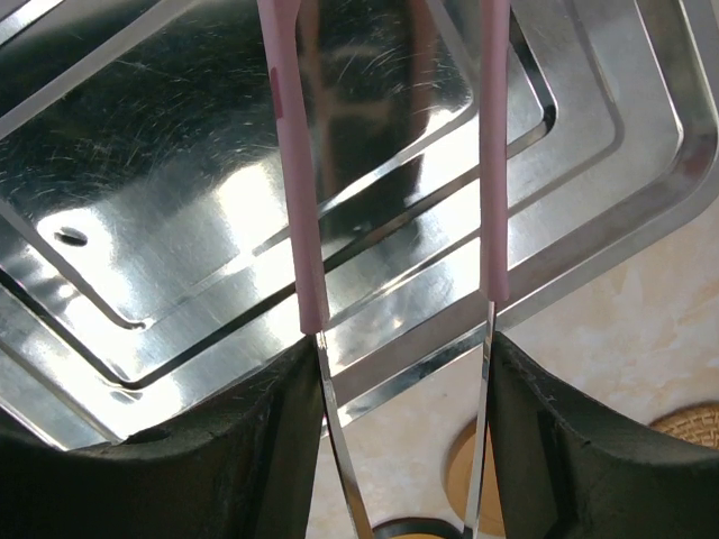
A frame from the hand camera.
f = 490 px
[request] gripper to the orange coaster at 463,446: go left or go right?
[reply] Looks like right.
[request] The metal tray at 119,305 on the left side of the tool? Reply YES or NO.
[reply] YES
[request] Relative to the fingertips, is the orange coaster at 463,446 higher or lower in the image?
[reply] The orange coaster at 463,446 is lower in the image.
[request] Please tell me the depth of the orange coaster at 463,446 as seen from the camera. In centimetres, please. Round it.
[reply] I'd estimate 24 cm.
